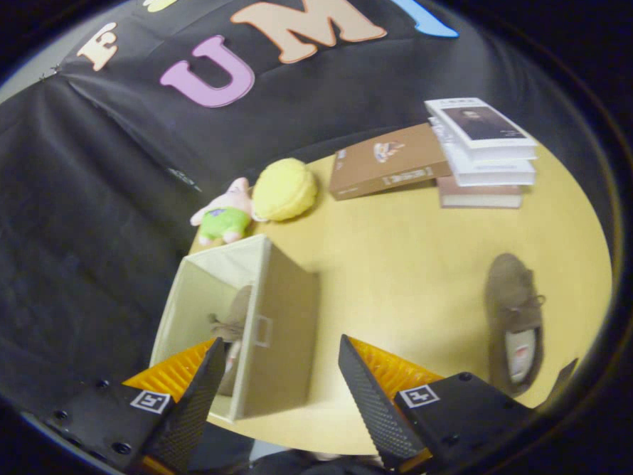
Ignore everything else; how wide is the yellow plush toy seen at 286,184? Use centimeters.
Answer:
14.7 cm
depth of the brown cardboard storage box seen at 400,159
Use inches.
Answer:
15.3 in
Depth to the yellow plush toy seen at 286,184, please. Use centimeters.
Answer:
49.5 cm
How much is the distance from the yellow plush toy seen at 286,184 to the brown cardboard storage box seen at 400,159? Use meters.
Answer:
0.253 m
